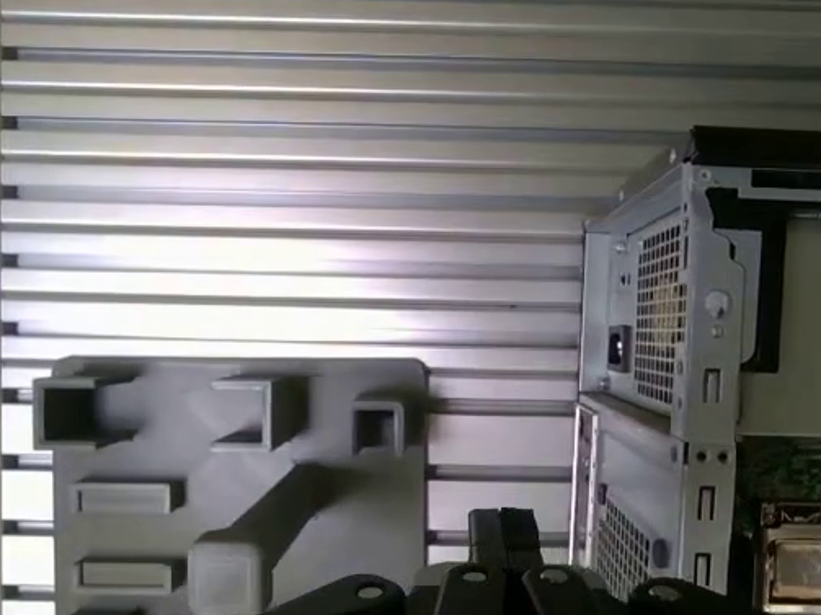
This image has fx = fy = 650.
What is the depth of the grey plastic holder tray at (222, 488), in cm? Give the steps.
Real size ~ 21.5 cm
Edge pixels: (56, 522), (425, 522)
Apparent size = 425 - 56 = 369 px
Distance from the camera = focal length * real size / apparent size = 650 * 21.5 / 369 = 37.9 cm
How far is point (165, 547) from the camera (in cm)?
37.3
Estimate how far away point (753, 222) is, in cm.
20.7
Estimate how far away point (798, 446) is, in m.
0.37
